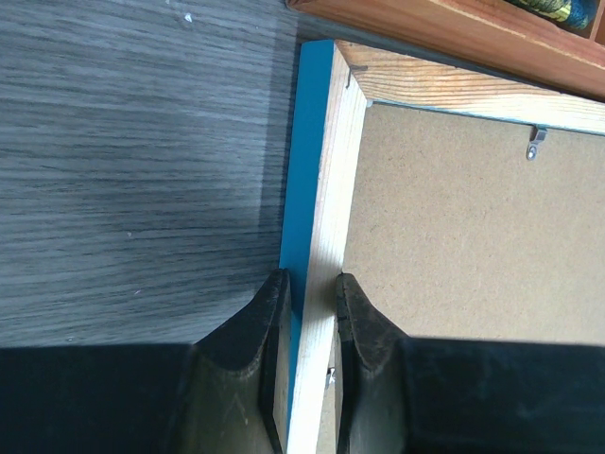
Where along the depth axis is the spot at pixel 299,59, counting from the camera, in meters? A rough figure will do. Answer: 0.13 meters
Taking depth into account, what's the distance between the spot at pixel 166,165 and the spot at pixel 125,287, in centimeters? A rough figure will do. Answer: 4 centimeters
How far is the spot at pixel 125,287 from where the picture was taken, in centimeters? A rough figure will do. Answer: 12 centimeters
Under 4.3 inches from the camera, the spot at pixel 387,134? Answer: no
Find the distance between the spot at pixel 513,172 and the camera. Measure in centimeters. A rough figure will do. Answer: 19 centimeters
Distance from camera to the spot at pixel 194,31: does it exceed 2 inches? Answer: yes
